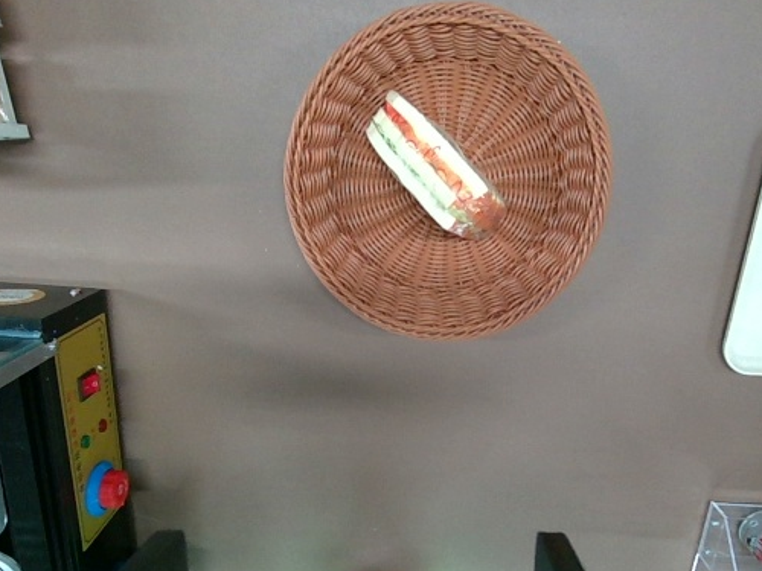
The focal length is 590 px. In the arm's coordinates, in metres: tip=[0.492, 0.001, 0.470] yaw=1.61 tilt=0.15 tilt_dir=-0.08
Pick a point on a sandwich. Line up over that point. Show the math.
Sandwich: at (436, 165)
Where the gripper would land: (402, 265)
Gap right in the image: about 0.032 m
Gap up in the image: about 0.098 m
Image right, in the arm's axes = (cos(yaw), sin(yaw)) = (cos(1.61), sin(1.61)) = (-0.039, 0.999)
Image up, in the arm's axes = (-sin(yaw), cos(yaw)) = (-0.999, -0.039)
Move = gap right * image right + gap up * image up = 0.032 * (-0.039, 0.999) + 0.098 * (-0.999, -0.039) = (-0.099, 0.028) m
New position = tip + move = (0.492, 0.001) + (-0.099, 0.028) = (0.393, 0.029) m
Length of the move = sqrt((-0.099)^2 + 0.028^2) = 0.103 m
Lined up to begin with (within 0.02 m)? 0.103 >= 0.02, so no
